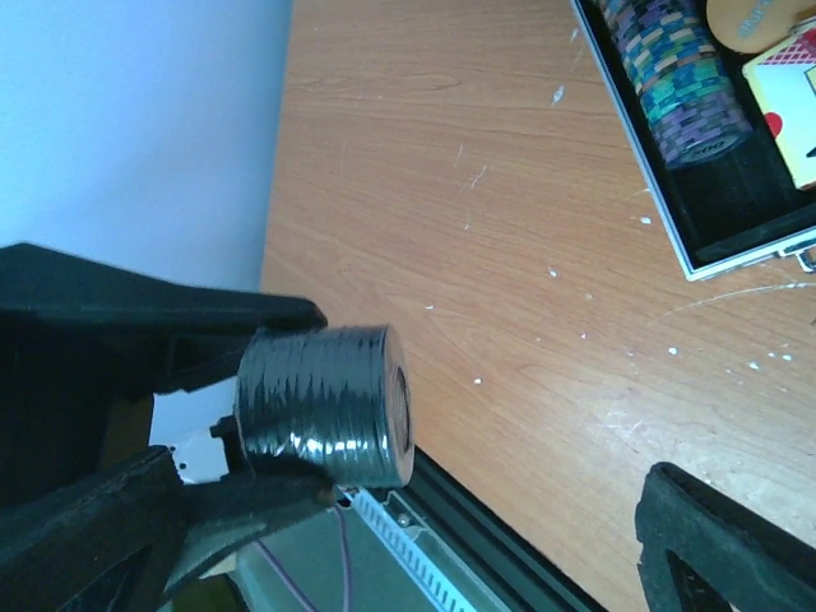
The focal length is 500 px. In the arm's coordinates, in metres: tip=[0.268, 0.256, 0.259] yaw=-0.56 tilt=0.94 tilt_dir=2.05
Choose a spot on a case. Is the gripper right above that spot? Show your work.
Case: at (732, 211)
Spot straight below the gripper: (788, 345)
Error right in the picture ≈ -0.021 m
Error up in the picture ≈ 0.069 m
Picture right, in the arm's axes = (cos(yaw), sin(yaw)) = (cos(-0.56), sin(-0.56)) = (0.847, -0.531)
Picture up, in the arm's axes = (-sin(yaw), cos(yaw)) = (0.531, 0.847)
Move = error right × picture right + error up × picture up = -0.021 × (0.847, -0.531) + 0.069 × (0.531, 0.847) = (0.019, 0.070) m
Goal = tip + move = (0.268, 0.256) + (0.019, 0.070) = (0.287, 0.326) m
Distance to move = √(0.019² + 0.070²) = 0.073 m
Lined up (within 0.02 m)? 0.073 ≥ 0.02, so no
